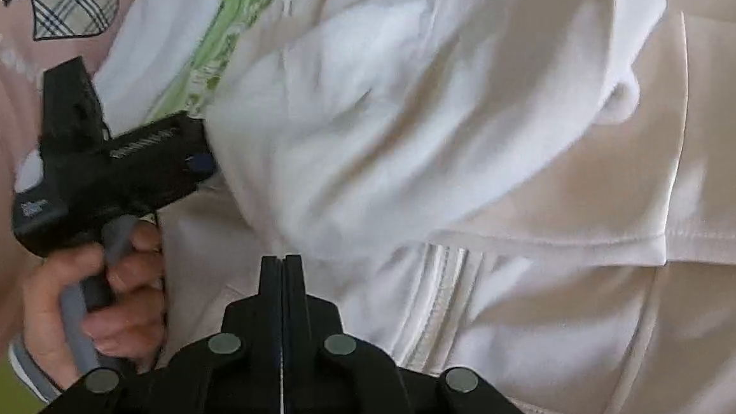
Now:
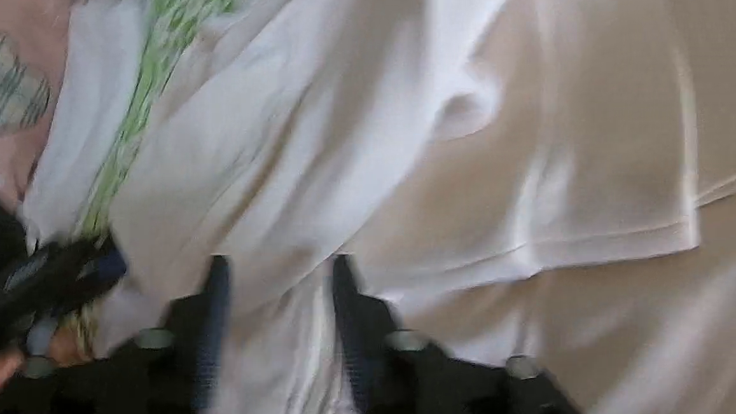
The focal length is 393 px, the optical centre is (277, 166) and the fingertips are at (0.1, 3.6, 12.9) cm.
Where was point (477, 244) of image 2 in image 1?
[626, 225]
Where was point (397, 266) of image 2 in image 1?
[546, 233]
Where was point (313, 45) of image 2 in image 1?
[459, 4]
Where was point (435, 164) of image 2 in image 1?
[582, 143]
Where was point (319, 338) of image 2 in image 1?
[436, 295]
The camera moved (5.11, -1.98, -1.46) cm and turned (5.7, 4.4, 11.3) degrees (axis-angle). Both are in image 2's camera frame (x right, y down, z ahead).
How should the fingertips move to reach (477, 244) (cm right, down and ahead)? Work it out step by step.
In image 1: (626, 225)
Lens distortion: too large to triangulate
Depth by eye ≈ 13.1 cm
Right of the camera ≈ 7.5 cm
Down from the camera ≈ 2.9 cm
From the fingertips = (right, down, depth) − fingertips = (7.5, 2.9, 13.1) − (0.1, 3.6, 12.9) = (7.4, -0.7, 0.2) cm
Between the fingers? no
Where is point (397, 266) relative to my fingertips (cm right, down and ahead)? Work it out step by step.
In image 1: (546, 233)
Lens distortion: too large to triangulate
Depth by eye ≈ 15.3 cm
Right of the camera ≈ 5.0 cm
Down from the camera ≈ 4.1 cm
From the fingertips = (right, down, depth) − fingertips = (5.0, 4.1, 15.3) − (0.1, 3.6, 12.9) = (4.9, 0.5, 2.4) cm
Between the fingers? no
